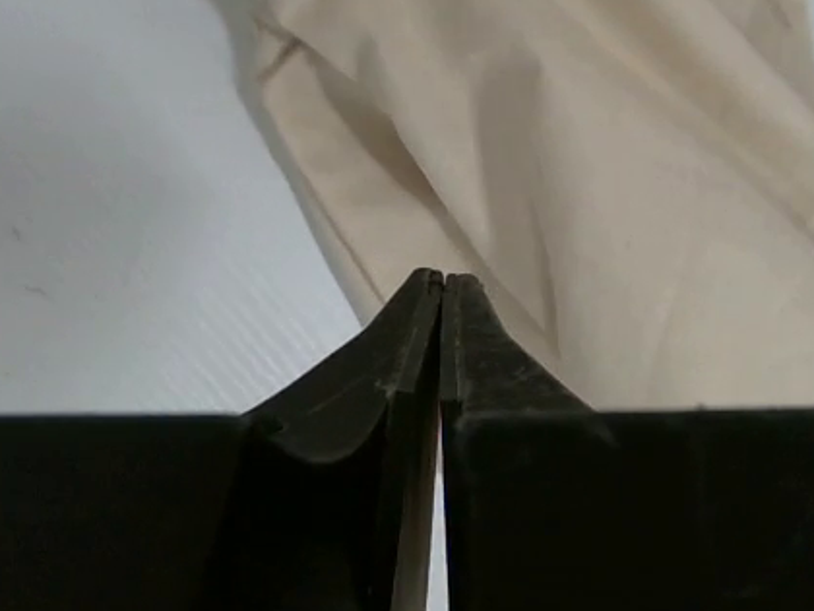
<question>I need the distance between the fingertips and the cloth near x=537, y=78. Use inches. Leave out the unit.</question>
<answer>3.2</answer>
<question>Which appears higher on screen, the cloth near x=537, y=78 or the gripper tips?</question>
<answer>the cloth near x=537, y=78</answer>
